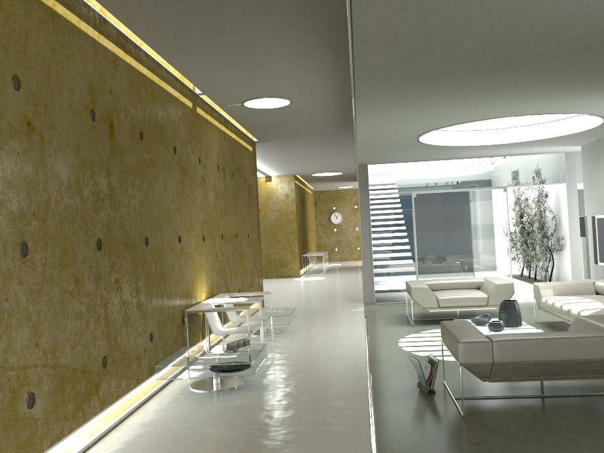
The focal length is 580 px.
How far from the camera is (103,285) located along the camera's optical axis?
4.52 metres

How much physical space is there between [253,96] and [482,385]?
4.64 meters

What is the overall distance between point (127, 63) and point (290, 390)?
3.33 m

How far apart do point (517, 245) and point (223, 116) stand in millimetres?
7970

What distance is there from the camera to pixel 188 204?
22.6 ft

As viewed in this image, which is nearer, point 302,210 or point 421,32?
point 421,32

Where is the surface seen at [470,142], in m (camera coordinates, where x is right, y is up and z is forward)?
(2.70, 1.34, 9.21)

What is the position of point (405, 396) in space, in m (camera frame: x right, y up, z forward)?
(0.89, -1.46, 4.99)

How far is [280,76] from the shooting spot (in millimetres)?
6793

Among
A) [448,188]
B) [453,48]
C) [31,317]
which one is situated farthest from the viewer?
[448,188]

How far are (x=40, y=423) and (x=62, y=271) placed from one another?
966 millimetres

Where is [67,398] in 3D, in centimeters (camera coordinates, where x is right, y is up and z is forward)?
(-156, -114, 389)

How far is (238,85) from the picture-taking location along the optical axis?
7.11 m

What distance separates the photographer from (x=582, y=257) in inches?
376

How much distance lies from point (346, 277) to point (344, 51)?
12.1 metres

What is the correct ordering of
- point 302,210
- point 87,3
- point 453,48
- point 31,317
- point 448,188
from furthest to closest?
1. point 302,210
2. point 448,188
3. point 87,3
4. point 453,48
5. point 31,317

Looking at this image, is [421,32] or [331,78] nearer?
[421,32]

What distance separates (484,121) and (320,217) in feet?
58.7

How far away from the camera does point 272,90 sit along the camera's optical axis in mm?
7460

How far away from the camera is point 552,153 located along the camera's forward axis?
35.8ft

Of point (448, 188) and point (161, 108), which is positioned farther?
point (448, 188)

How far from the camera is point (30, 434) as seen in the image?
345cm

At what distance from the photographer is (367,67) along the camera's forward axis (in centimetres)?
443
